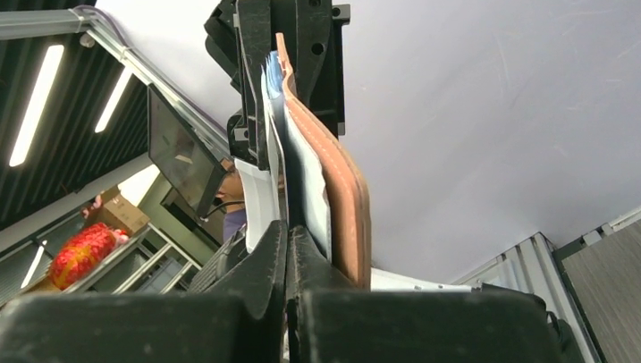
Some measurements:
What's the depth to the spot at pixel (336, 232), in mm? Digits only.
111

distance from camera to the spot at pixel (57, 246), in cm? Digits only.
374.4

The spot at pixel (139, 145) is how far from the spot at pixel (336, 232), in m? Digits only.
5.127

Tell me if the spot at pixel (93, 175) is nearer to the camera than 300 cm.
no

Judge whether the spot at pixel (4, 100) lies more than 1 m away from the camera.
yes

